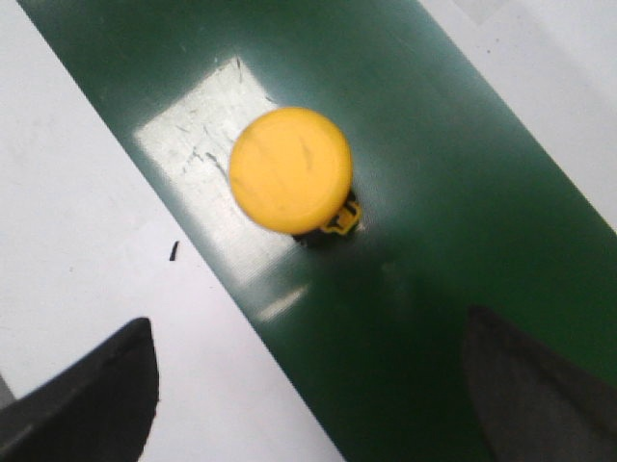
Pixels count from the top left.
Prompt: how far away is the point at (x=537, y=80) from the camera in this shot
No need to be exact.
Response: 28 centimeters

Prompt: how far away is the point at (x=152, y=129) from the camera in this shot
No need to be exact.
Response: 23 centimeters

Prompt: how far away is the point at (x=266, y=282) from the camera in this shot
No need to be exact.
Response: 21 centimeters

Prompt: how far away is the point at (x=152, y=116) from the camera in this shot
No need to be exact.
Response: 23 centimeters

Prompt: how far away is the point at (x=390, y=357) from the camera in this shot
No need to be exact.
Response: 21 centimeters

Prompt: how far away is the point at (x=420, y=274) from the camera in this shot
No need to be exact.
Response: 21 centimeters

